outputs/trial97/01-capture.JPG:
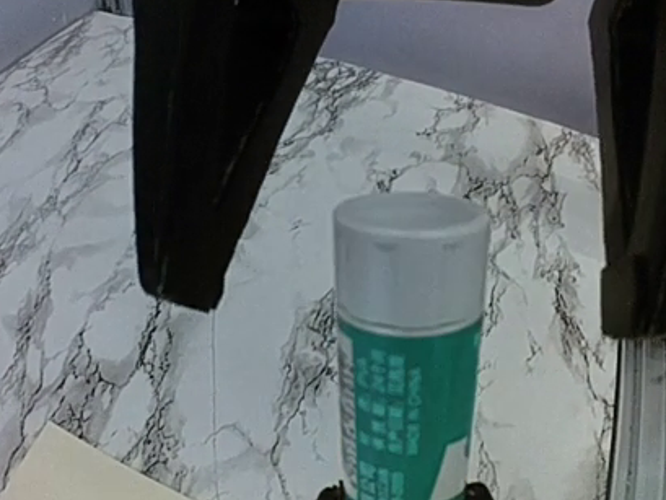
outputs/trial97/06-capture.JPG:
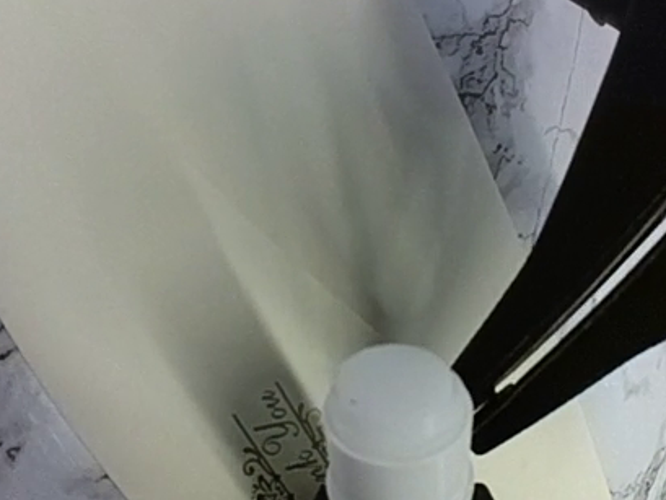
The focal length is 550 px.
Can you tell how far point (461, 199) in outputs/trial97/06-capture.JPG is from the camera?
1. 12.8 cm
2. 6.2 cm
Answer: 1.
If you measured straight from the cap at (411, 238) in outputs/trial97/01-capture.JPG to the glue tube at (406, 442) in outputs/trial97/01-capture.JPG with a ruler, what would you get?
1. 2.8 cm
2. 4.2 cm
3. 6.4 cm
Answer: 1.
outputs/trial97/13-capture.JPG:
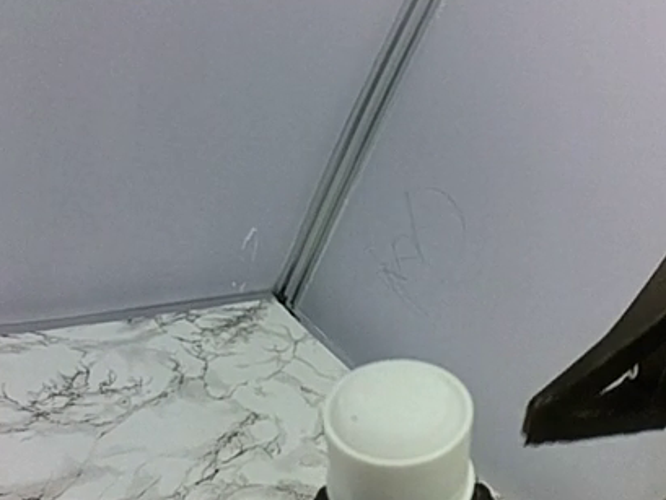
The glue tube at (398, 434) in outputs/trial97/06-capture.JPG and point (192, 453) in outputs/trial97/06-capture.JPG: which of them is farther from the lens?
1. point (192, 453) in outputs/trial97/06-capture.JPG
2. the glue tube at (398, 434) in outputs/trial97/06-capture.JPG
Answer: 1.
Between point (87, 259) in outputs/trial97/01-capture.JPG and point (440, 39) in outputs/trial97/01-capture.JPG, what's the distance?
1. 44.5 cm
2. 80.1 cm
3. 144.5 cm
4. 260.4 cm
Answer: 1.
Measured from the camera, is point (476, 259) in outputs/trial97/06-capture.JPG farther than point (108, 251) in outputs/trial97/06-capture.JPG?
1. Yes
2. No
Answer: 1.
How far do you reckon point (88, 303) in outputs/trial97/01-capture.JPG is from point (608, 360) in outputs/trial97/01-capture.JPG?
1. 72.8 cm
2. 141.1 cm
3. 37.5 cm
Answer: 3.
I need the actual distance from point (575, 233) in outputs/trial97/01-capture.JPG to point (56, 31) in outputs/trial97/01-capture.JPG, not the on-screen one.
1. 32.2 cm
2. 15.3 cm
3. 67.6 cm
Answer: 3.
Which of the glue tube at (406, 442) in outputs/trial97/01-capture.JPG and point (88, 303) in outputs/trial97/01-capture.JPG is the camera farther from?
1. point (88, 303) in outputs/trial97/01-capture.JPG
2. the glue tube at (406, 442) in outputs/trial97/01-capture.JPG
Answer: 1.
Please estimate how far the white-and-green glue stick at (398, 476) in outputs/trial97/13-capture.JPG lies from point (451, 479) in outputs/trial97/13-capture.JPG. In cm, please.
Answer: 0.7 cm.
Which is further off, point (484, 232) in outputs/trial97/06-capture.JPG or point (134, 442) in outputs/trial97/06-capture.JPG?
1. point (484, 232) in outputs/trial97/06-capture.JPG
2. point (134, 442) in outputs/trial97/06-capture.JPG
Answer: 1.
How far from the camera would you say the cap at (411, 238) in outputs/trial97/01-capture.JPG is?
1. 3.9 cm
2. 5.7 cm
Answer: 2.
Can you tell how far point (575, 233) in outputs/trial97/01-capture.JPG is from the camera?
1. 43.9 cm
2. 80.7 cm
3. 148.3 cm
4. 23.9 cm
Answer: 1.
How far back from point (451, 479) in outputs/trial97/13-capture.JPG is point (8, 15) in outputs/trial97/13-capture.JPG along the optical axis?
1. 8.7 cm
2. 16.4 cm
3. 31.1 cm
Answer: 3.
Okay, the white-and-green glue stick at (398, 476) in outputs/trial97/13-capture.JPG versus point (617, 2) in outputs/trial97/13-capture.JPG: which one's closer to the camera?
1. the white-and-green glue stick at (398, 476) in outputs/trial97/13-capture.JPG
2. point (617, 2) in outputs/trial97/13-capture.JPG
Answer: 1.
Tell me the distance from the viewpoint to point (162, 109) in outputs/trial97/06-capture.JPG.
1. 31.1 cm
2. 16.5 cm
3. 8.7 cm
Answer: 3.
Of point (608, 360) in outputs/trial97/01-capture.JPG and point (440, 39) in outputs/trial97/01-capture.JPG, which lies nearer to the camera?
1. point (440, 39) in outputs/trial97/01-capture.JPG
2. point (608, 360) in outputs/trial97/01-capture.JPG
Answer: 2.
